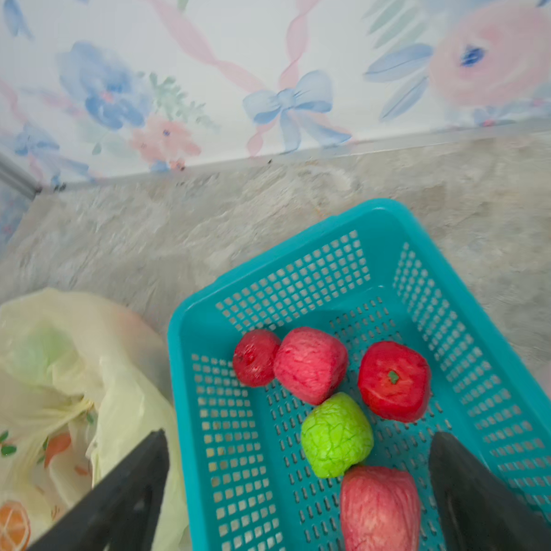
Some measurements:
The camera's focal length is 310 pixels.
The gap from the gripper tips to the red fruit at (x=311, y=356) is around 8.6 inches.
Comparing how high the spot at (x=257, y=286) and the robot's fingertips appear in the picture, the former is higher.
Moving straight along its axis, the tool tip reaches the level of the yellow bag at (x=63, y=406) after 8.7 inches.
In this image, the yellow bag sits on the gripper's left.
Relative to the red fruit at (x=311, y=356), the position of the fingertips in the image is lower.
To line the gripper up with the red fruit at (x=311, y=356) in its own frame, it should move 0.1 inches to the right and 4.8 inches down.
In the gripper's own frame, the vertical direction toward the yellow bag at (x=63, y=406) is down.
